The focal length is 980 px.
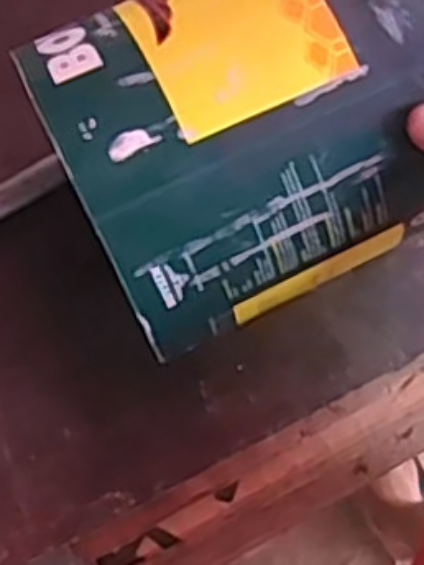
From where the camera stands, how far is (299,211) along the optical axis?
1.408ft

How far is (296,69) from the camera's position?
41.6 centimetres

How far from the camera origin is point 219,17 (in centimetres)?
42.5

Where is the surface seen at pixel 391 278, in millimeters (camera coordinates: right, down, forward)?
(104, -2, 561)

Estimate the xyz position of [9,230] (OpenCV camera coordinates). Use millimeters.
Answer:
(-115, -29, 563)

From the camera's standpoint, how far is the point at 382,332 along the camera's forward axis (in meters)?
0.551

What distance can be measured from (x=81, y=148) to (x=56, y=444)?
0.638ft

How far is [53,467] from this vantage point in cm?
53.3

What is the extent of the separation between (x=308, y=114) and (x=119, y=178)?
0.278 feet

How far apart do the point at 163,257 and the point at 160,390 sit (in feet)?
0.479

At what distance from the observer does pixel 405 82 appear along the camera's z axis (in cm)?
41.8

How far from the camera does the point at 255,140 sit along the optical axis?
417mm

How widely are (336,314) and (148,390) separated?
114 millimetres

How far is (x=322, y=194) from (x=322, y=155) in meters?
0.018

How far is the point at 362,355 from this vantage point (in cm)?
54.9

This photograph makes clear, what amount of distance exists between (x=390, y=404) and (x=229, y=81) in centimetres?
24.0

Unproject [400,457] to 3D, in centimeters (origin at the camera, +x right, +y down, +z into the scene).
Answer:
(11.5, 10.6, 59.3)

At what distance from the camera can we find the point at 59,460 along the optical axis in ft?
1.753
